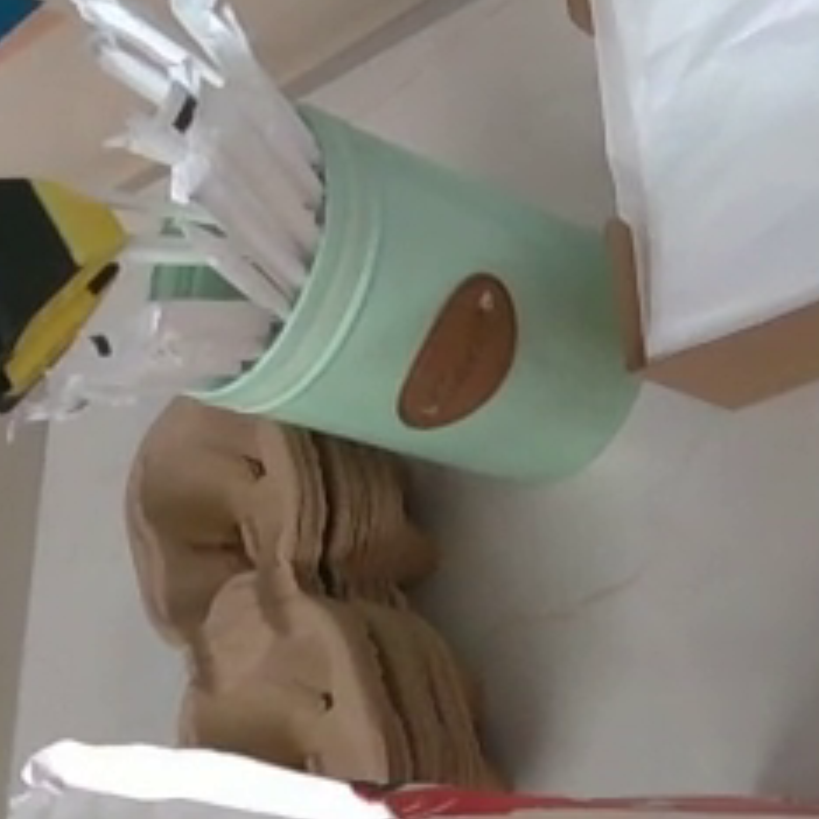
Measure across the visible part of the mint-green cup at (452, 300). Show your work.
True size ≈ 9.9 cm
Endpoints: (399, 453), (493, 186)
Size in the image = √((493 − 399)² + (453 − 186)²) = 283 px
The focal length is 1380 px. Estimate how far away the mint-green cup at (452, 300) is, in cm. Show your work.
Distance = focal length × true size / size in the image = 1380 × 9.9 / 283 = 48.3 cm
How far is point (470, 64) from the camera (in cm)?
63.2
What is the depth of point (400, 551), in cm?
54.7
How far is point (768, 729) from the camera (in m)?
0.44
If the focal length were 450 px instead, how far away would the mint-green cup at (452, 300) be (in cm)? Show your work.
Distance = focal length × true size / size in the image = 450 × 9.9 / 283 = 15.7 cm
